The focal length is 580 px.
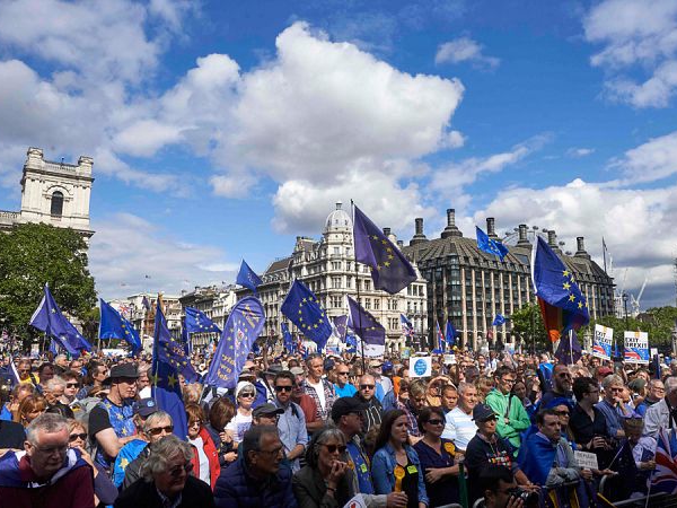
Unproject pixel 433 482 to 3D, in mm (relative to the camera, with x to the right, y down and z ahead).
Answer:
(964, 2304, 5849)

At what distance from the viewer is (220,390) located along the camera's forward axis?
11.6m

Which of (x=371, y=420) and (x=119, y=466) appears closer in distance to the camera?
(x=119, y=466)

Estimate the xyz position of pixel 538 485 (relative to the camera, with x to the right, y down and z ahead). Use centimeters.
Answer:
(197, 228, 565)

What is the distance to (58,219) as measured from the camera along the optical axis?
6979 cm

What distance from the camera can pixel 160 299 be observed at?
27.9 ft

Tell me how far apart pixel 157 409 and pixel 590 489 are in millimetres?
4779

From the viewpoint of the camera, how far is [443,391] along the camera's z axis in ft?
25.8

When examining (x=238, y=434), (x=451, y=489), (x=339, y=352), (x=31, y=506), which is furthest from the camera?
(x=339, y=352)

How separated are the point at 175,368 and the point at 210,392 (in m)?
3.80

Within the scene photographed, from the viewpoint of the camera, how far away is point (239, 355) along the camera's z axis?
392 inches

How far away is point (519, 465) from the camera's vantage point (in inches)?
241

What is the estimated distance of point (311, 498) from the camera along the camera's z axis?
4.44m

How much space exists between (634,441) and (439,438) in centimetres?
277

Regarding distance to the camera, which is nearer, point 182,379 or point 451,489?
point 451,489

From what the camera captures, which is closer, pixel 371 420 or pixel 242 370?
pixel 371 420

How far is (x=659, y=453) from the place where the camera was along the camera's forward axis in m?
6.57

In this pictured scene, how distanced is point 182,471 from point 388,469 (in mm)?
2215

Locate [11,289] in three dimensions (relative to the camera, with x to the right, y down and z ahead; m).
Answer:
(-24.85, 2.72, 45.70)

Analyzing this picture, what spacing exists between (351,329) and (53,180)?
50.7 meters

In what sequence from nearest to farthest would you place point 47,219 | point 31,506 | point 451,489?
1. point 31,506
2. point 451,489
3. point 47,219

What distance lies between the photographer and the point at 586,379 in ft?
23.9

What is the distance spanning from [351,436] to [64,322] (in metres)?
18.2
